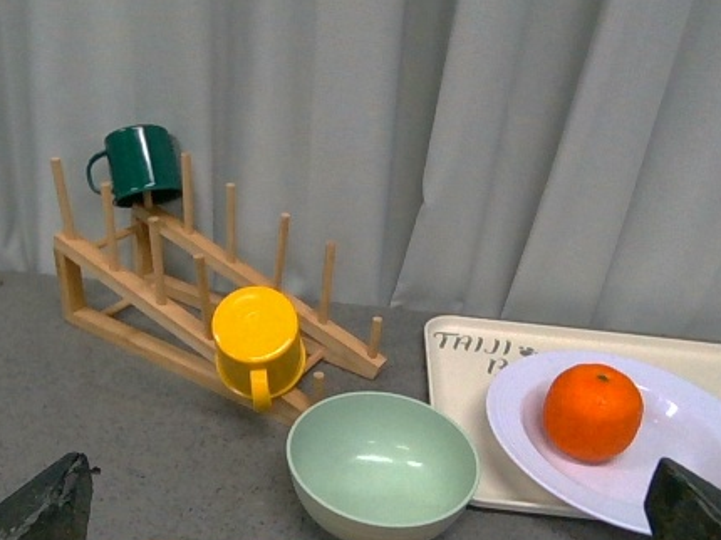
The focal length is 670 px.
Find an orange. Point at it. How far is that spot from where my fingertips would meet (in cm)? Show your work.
Where the fingertips would meet: at (368, 477), depth ≈ 10.2 cm
Orange: at (594, 405), depth ≈ 51.7 cm
Forward = object depth - fingertip depth = 51.7 - 10.2 = 41.5 cm
Right of the fingertips ≈ 21.7 cm
Down from the fingertips ≈ 2.0 cm
Distance = sqrt(forward^2 + right^2 + down^2) = sqrt(41.5^2 + 21.7^2 + 2.0^2) = 46.9 cm
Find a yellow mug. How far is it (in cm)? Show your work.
Position in the image: (255, 321)
Edge pixels: (245, 287), (270, 405)
Span in pixels = sqrt((270 - 245)^2 + (405 - 287)^2) = 121 px
True span ≈ 9.4 cm
Distance = focal length * true span / span in pixels = 670 * 9.4 / 121 = 52.0 cm
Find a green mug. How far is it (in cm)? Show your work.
Position in the image: (143, 161)
Edge pixels: (128, 127), (135, 199)
Span in pixels = sqrt((135 - 128)^2 + (199 - 127)^2) = 72 px
True span ≈ 7.2 cm
Distance = focal length * true span / span in pixels = 670 * 7.2 / 72 = 67.0 cm
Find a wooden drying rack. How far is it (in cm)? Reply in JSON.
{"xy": [146, 294], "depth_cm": 60.9}
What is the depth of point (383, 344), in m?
0.703
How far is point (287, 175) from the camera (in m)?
0.698
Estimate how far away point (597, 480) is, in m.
0.542
